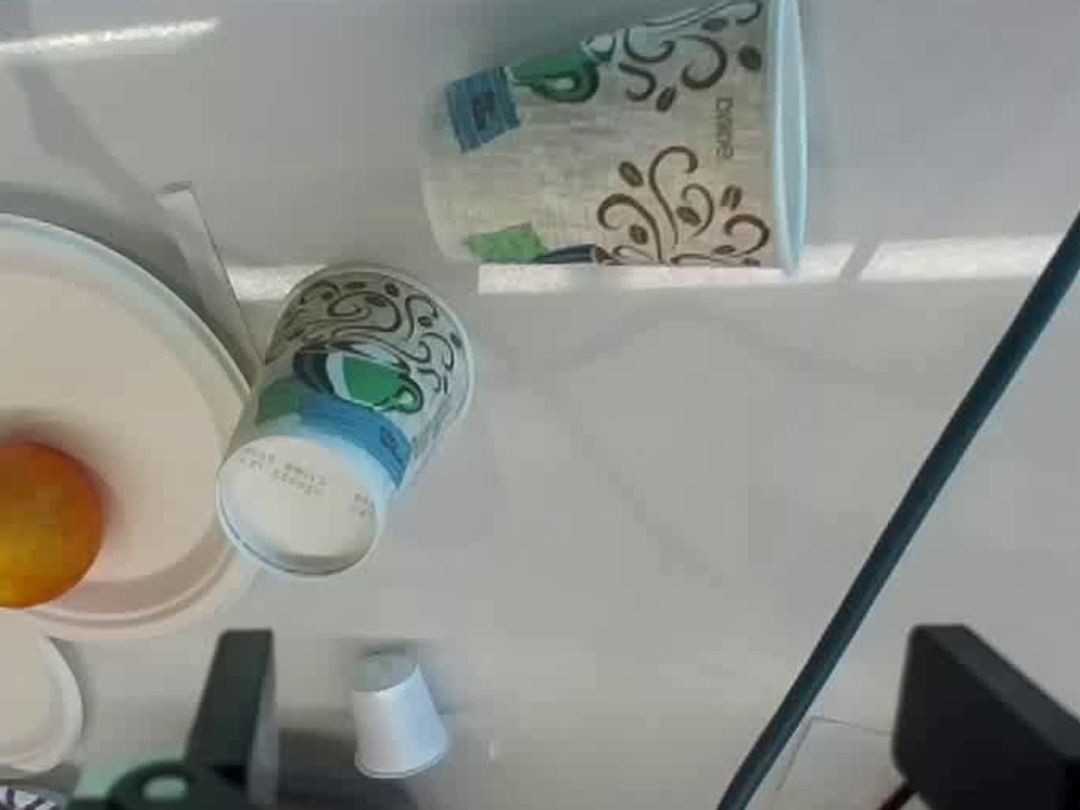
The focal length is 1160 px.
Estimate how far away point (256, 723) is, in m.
0.131
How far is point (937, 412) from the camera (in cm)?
45.6
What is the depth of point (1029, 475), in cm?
46.3
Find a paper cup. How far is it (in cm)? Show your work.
Location: (362, 386)
Edges: (254, 389), (429, 458)
Span in the image = sqrt((429 - 254)^2 + (458 - 389)^2) = 188 px
Actual span: about 6.8 cm
Distance = focal length * actual span / span in the image = 1160 * 6.8 / 188 = 42.0 cm
